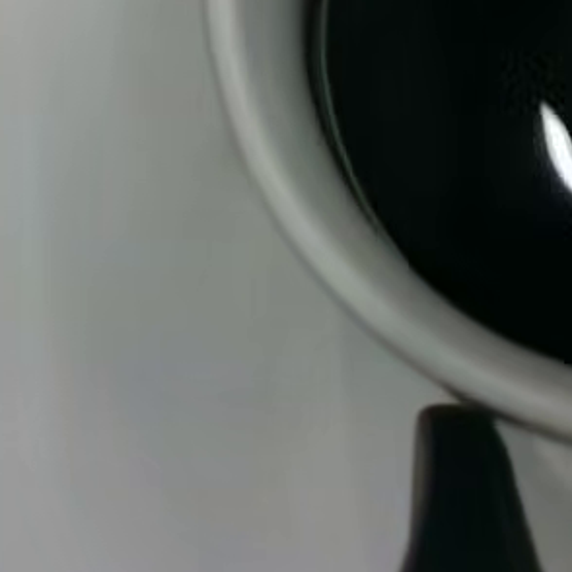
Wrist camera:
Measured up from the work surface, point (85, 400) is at 0.0 cm.
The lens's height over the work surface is 19.7 cm.
